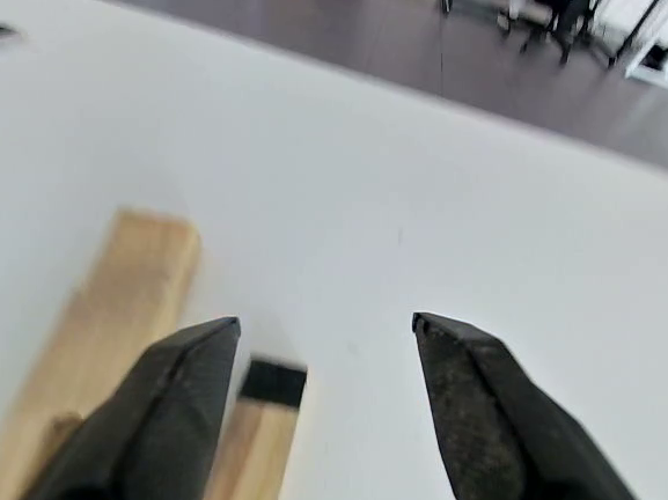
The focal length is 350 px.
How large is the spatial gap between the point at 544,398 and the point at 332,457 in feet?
0.296

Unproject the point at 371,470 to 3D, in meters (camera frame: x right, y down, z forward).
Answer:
(0.014, 0.082, 0.122)

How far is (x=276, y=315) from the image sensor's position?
0.516 feet

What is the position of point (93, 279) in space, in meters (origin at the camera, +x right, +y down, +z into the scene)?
(-0.096, 0.012, 0.140)

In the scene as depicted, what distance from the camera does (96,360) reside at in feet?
0.401

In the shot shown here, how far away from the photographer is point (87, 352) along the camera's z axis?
0.405 ft

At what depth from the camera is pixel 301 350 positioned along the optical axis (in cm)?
14.8

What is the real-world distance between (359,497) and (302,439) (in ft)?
0.094

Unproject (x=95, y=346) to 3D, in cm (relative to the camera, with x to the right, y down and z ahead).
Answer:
(-8.6, 3.5, 12.5)

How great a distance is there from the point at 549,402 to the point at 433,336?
0.029m

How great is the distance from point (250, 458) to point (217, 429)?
50 mm

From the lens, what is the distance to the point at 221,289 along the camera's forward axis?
0.529ft

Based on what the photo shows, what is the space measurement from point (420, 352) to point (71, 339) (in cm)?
12.3

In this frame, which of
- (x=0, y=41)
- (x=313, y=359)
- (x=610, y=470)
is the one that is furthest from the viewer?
(x=0, y=41)

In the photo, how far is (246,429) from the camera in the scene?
0.123m

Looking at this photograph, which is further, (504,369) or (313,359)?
(313,359)

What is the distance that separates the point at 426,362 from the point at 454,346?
0.016 metres

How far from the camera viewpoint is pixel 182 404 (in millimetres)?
65

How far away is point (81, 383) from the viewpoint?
0.117 m

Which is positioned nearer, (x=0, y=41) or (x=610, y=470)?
(x=610, y=470)

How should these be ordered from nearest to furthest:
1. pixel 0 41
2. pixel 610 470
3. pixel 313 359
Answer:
1. pixel 610 470
2. pixel 313 359
3. pixel 0 41

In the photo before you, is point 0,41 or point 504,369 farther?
point 0,41

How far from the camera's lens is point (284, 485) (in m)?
0.118
